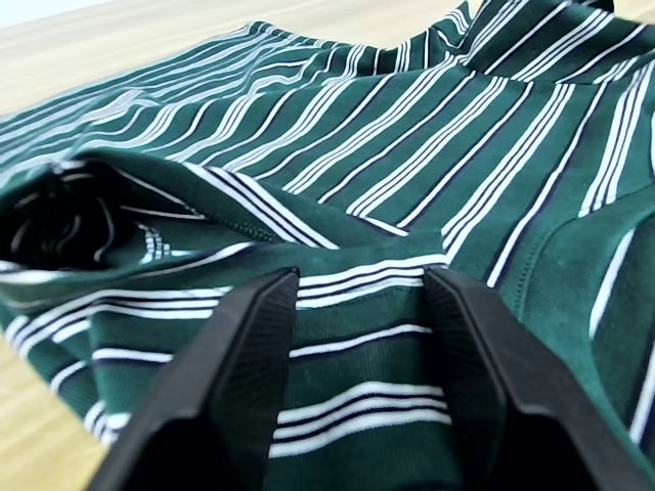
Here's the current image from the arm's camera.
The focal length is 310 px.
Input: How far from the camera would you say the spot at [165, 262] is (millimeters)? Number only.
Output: 105
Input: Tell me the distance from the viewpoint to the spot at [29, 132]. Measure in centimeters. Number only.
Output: 19.6
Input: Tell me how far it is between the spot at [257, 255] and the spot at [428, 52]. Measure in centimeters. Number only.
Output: 21.2
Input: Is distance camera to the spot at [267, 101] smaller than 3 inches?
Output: no
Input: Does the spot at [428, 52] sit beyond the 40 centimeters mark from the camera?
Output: no
